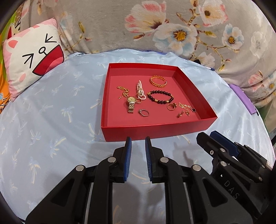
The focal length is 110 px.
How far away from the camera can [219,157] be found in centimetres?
7.3

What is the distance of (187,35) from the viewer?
1.207ft

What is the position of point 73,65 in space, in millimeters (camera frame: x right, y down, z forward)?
(-262, -187, 345)

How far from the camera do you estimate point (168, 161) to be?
0.244ft

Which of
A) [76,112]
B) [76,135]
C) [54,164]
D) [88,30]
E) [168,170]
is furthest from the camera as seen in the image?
[88,30]

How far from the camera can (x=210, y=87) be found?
36.3cm

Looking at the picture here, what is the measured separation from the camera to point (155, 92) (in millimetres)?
294

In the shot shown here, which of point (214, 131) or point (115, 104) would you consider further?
point (115, 104)

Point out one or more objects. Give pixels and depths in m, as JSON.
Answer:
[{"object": "bed", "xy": [51, 107], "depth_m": 0.219}]

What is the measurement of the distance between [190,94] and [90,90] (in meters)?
0.29

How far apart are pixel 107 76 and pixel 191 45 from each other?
0.45m

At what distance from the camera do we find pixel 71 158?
5.86 inches

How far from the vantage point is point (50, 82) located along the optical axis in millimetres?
292

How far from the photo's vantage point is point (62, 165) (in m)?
0.13

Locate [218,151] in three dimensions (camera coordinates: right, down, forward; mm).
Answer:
(83, 41, 81)

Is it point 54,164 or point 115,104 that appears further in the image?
point 115,104

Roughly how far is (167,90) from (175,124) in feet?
0.55

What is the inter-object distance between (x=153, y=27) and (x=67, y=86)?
1.408ft
